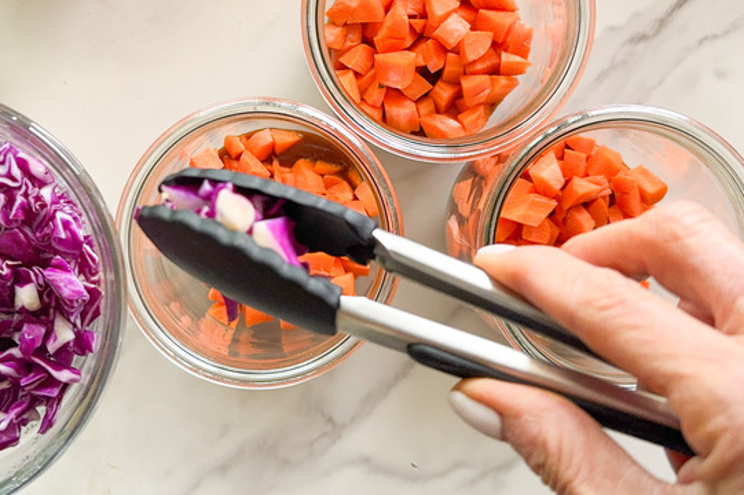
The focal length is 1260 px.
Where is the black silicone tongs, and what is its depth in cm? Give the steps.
Position in the image: (384, 321)
Edges: (140, 209), (689, 448)
Apparent span = √((689 − 140)² + (448 − 209)²) = 599 px
Real span ≈ 17.4 cm
Depth = focal length × real span / apparent span = 1260 × 17.4 / 599 = 36.6 cm
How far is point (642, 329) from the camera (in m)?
0.35
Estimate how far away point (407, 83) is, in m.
0.48
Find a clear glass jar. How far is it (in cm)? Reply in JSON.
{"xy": [636, 143], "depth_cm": 50.5}
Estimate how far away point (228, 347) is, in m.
0.50
